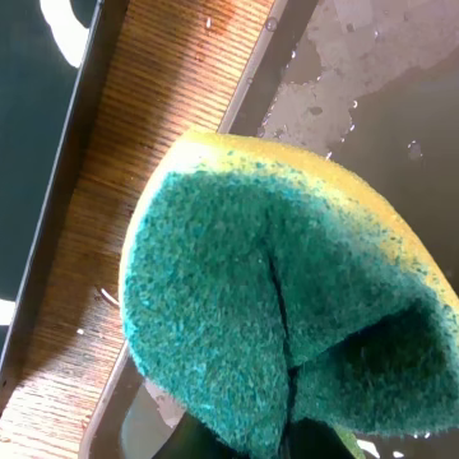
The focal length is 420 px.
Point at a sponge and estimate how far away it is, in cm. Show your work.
Position in the image: (298, 320)
Endpoints: (146, 189), (437, 429)
Span in pixels = sqrt((437 - 146)^2 + (429 - 189)^2) = 377 px
True span ≈ 6.5 cm
Distance = focal length * true span / span in pixels = 420 * 6.5 / 377 = 7.2 cm
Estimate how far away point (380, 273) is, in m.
0.07
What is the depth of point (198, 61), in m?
0.15
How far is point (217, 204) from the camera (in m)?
0.07
